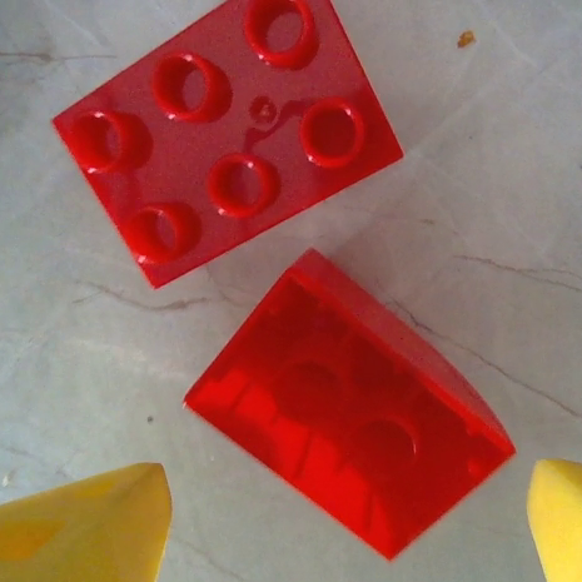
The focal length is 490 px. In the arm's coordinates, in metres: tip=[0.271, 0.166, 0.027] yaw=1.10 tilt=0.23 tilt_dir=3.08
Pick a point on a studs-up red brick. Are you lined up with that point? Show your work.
Studs-up red brick: at (227, 132)
Going straight down, the gripper lands at: (347, 487)
Error right in the image ≈ -0.017 m
Error up in the image ≈ 0.064 m
Image right, in the arm's axes = (cos(yaw), sin(yaw)) = (cos(1.10), sin(1.10)) = (0.454, 0.891)
Image up, in the arm's axes = (-sin(yaw), cos(yaw)) = (-0.891, 0.454)
Move = error right × image right + error up × image up = -0.017 × (0.454, 0.891) + 0.064 × (-0.891, 0.454) = (-0.065, 0.014) m
Target = tip + move = (0.271, 0.166) + (-0.065, 0.014) = (0.206, 0.180) m
Distance to move = √((-0.065)² + 0.014²) = 0.066 m
Lined up (within 0.02 m)? 0.066 ≥ 0.02, so no
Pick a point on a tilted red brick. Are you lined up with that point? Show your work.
Tilted red brick: at (346, 419)
Going straight down, the gripper lands at: (347, 487)
Error right in the image ≈ 0.001 m
Error up in the image ≈ 0.017 m
Image right, in the arm's axes = (cos(yaw), sin(yaw)) = (cos(1.10), sin(1.10)) = (0.454, 0.891)
Image up, in the arm's axes = (-sin(yaw), cos(yaw)) = (-0.891, 0.454)
Move = error right × image right + error up × image up = 0.001 × (0.454, 0.891) + 0.017 × (-0.891, 0.454) = (-0.015, 0.009) m
Target = tip + move = (0.271, 0.166) + (-0.015, 0.009) = (0.256, 0.175) m
Distance to move = √((-0.015)² + 0.009²) = 0.017 m
Lined up (within 0.02 m)? 0.017 < 0.02, so yes
